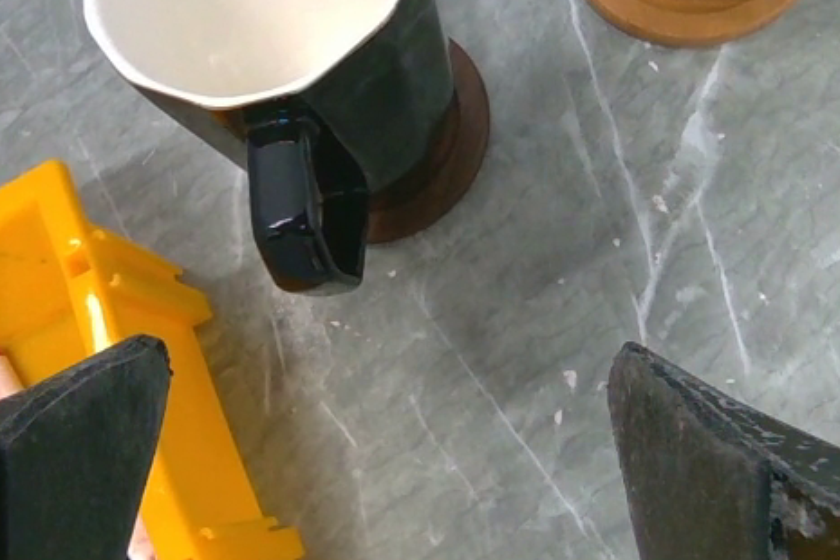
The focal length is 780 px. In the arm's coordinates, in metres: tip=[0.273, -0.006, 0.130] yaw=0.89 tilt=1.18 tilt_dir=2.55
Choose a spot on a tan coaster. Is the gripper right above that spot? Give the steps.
Tan coaster: pixel (669, 18)
Spot straight below the gripper: (469, 411)
Error right in the picture: about 0.073 m
Error up in the picture: about 0.135 m
Picture right, in the arm's axes = (cos(yaw), sin(yaw)) = (cos(0.89), sin(0.89)) = (0.629, 0.777)
Picture up, in the arm's axes = (-sin(yaw), cos(yaw)) = (-0.777, 0.629)
Move = error right * picture right + error up * picture up = 0.073 * (0.629, 0.777) + 0.135 * (-0.777, 0.629) = (-0.059, 0.142) m
New position = tip + move = (0.273, -0.006) + (-0.059, 0.142) = (0.214, 0.136) m
Distance to move = sqrt((-0.059)^2 + 0.142^2) = 0.154 m
Lined up (within 0.02 m)? 0.154 >= 0.02, so no
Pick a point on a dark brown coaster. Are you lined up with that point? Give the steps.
Dark brown coaster: pixel (409, 205)
Spot straight below the gripper: (469, 411)
Error right in the picture: about -0.019 m
Error up in the picture: about 0.070 m
Picture right, in the arm's axes = (cos(yaw), sin(yaw)) = (cos(0.89), sin(0.89)) = (0.629, 0.777)
Picture up, in the arm's axes = (-sin(yaw), cos(yaw)) = (-0.777, 0.629)
Move = error right * picture right + error up * picture up = -0.019 * (0.629, 0.777) + 0.070 * (-0.777, 0.629) = (-0.066, 0.029) m
New position = tip + move = (0.273, -0.006) + (-0.066, 0.029) = (0.207, 0.023) m
Distance to move = sqrt((-0.066)^2 + 0.029^2) = 0.072 m
Lined up (within 0.02 m)? 0.072 >= 0.02, so no
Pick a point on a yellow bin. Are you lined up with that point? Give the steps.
Yellow bin: pixel (20, 280)
Spot straight below the gripper: (469, 411)
Error right in the picture: about -0.143 m
Error up in the picture: about 0.038 m
Picture right, in the arm's axes = (cos(yaw), sin(yaw)) = (cos(0.89), sin(0.89)) = (0.629, 0.777)
Picture up, in the arm's axes = (-sin(yaw), cos(yaw)) = (-0.777, 0.629)
Move = error right * picture right + error up * picture up = -0.143 * (0.629, 0.777) + 0.038 * (-0.777, 0.629) = (-0.119, -0.087) m
New position = tip + move = (0.273, -0.006) + (-0.119, -0.087) = (0.154, -0.093) m
Distance to move = sqrt((-0.119)^2 + (-0.087)^2) = 0.147 m
Lined up (within 0.02 m)? 0.147 >= 0.02, so no
